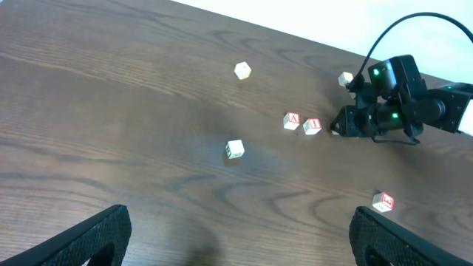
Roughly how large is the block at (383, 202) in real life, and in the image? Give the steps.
Actual size: about 4.6 cm
Opposite edges: (383, 192), (383, 211)
Size in the image = 211 - 192 = 19 px
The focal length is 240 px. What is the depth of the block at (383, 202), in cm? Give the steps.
Depth = focal length * actual size / size in the image = 240 * 4.6 / 19 = 58.1 cm
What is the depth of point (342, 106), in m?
0.69
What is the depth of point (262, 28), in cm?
77.2
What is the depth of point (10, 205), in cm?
39.4
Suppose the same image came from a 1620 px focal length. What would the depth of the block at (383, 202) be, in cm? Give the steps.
Depth = focal length * actual size / size in the image = 1620 * 4.6 / 19 = 392.2 cm
